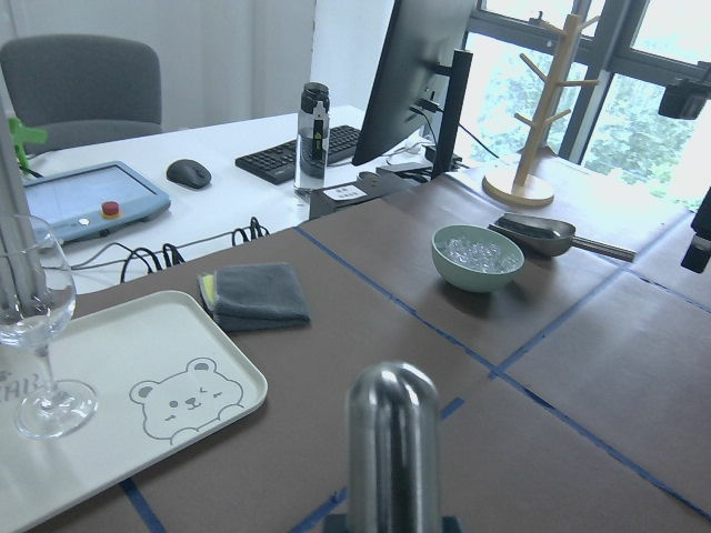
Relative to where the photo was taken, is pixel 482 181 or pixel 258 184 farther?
pixel 258 184

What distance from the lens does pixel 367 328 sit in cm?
65.9

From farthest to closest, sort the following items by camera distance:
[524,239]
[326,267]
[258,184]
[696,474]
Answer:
[258,184] → [524,239] → [326,267] → [696,474]

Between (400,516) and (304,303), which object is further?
(304,303)

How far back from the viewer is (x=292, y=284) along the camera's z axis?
0.693 m

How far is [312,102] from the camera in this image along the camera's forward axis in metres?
1.050

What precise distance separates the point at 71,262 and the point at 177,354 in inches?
15.73

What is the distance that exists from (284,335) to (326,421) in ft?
0.443

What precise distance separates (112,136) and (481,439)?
158.5 centimetres

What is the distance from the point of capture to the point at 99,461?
456 mm

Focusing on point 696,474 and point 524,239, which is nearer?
point 696,474

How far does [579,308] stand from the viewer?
0.763 metres

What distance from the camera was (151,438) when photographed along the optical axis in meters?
0.483

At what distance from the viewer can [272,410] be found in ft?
1.743

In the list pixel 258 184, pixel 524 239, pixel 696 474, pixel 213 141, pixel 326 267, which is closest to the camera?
pixel 696 474

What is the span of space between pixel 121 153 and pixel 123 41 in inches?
23.45

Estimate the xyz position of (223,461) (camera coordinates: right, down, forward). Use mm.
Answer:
(-122, 177, 475)

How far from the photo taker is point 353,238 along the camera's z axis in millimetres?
842

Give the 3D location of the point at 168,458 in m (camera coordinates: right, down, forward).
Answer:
(-0.171, 0.172, 0.470)

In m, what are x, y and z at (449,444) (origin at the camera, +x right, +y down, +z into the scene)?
(0.095, 0.178, 0.525)

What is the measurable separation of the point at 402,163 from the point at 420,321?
0.773 meters

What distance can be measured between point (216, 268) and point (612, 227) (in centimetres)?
76.1

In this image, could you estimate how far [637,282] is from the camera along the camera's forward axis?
2.776 ft
